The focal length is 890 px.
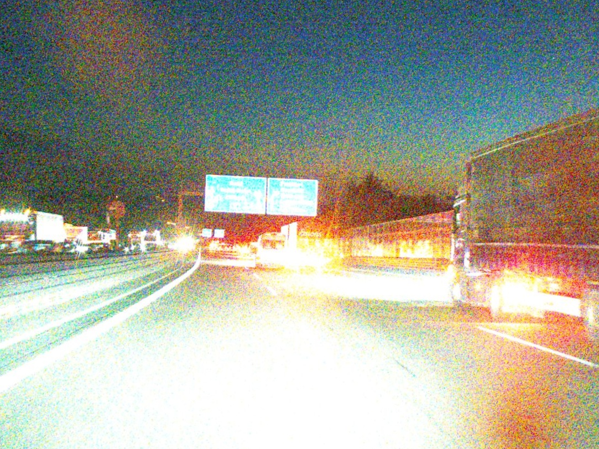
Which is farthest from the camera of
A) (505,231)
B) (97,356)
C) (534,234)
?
(505,231)

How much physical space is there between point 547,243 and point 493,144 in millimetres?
4433

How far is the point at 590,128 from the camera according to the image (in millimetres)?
15528

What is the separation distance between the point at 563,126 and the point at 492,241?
4829 mm

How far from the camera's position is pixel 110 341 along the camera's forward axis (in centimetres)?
1451

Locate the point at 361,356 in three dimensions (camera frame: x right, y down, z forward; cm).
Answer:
(91, 185, 1310)

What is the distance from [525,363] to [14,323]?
888 cm

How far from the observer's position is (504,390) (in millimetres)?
9904

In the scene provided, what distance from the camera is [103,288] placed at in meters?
27.7

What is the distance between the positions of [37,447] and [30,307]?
1153 cm

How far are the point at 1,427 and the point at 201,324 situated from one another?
10586 millimetres

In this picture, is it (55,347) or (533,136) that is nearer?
(55,347)

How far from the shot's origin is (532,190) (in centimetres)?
1832

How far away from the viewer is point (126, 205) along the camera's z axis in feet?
130

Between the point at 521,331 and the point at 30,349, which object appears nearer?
the point at 30,349

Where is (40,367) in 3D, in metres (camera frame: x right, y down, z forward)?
(-3.28, 1.72, 11.23)

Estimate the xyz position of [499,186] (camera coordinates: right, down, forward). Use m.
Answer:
(4.58, -0.84, 20.50)

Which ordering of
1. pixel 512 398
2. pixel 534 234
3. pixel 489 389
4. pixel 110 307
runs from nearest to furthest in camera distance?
pixel 512 398 → pixel 489 389 → pixel 534 234 → pixel 110 307

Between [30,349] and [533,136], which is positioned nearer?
[30,349]

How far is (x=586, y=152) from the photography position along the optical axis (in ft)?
51.8

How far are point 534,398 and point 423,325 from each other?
344 inches

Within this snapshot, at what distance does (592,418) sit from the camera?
27.4 ft

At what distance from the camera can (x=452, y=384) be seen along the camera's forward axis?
33.7ft
